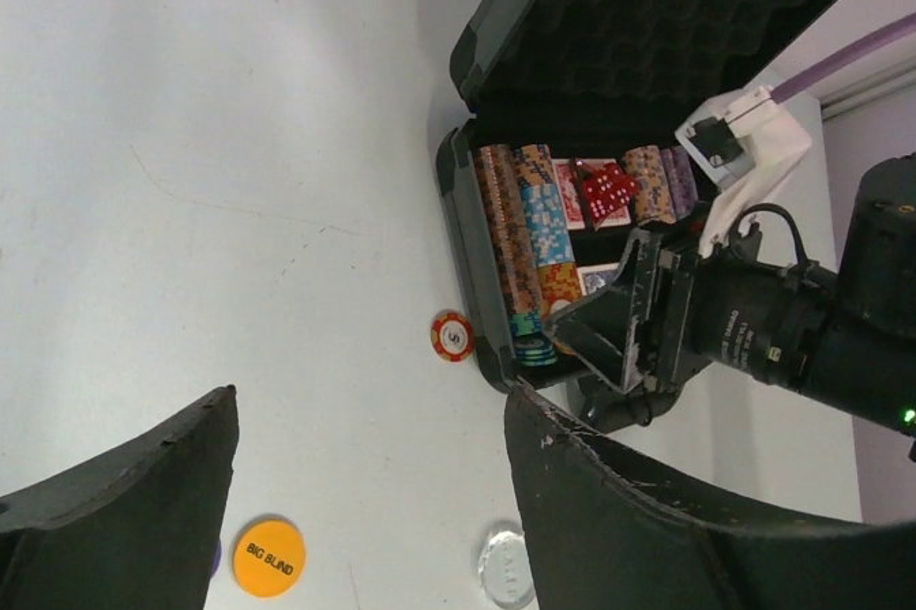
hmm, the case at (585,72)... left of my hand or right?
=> My answer: right.
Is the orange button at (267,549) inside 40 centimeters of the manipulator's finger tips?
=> Yep
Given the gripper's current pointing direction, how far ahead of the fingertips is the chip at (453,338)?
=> Approx. 21.3 centimeters.
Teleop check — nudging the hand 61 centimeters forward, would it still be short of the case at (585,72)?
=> Nope
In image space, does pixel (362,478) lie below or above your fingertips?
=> In the picture, pixel (362,478) is below the fingertips.
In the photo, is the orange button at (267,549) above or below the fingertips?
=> In the photo, the orange button at (267,549) is below the fingertips.
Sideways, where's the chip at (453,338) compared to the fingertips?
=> Roughly 6.5 centimeters to the right for the chip at (453,338).
